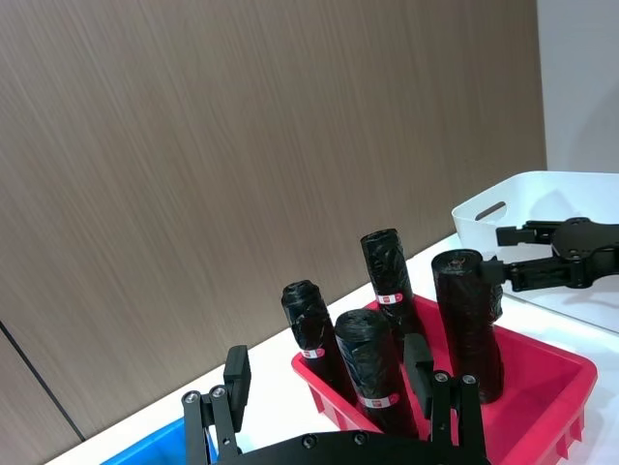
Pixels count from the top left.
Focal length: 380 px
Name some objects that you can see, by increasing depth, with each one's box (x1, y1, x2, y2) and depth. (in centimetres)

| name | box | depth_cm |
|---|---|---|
| red plastic basket | [292, 296, 597, 465] | 35.4 |
| white plastic basket | [452, 171, 619, 332] | 61.2 |

